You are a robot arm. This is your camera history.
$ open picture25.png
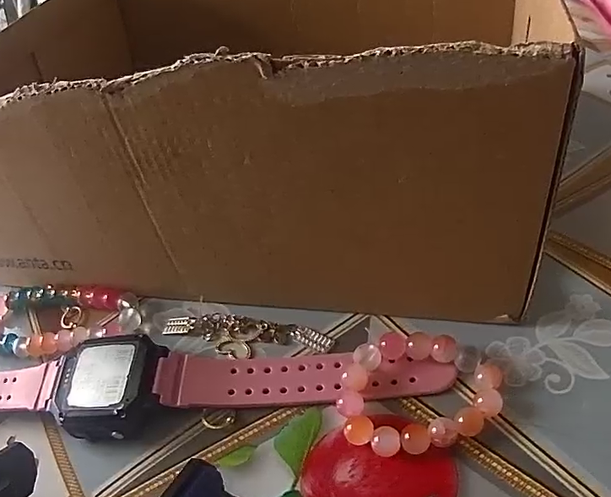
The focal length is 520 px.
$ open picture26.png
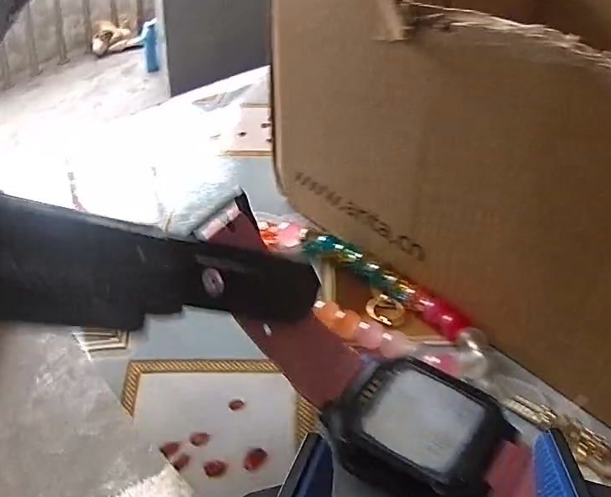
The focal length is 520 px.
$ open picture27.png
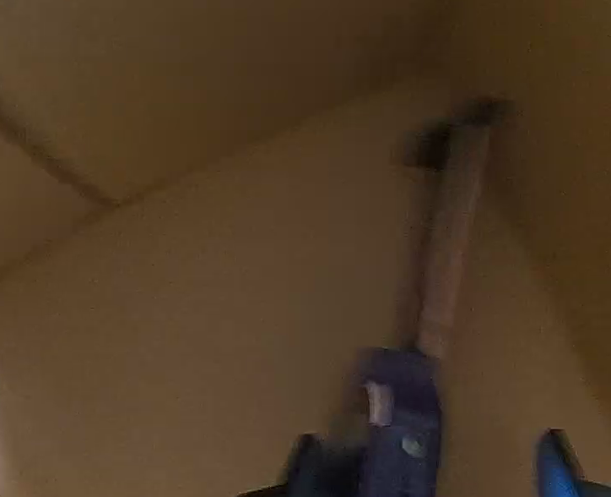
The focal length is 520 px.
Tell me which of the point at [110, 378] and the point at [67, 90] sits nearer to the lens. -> point at [67, 90]
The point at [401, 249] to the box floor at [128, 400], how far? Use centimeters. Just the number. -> 8.7
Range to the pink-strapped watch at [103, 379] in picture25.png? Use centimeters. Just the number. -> 19.0
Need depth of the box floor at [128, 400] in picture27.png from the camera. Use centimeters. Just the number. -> 13.6
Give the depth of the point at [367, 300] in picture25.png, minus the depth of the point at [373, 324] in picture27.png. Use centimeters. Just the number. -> 6.0
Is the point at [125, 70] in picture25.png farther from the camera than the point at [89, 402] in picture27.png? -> yes
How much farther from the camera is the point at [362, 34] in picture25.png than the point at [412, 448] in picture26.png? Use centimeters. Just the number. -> 23.2
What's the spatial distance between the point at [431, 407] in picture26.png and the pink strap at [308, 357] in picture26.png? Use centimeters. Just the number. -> 3.8
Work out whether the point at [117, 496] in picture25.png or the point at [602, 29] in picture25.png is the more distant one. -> point at [602, 29] in picture25.png
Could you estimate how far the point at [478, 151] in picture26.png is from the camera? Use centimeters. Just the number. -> 15.5
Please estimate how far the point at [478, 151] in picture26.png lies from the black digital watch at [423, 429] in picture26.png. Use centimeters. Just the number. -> 8.7
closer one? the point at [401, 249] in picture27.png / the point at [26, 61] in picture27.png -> point at [26, 61] in picture27.png
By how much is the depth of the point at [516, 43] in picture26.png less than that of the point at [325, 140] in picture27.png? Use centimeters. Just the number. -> 2.4
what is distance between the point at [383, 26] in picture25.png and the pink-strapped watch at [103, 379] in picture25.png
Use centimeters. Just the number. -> 29.5
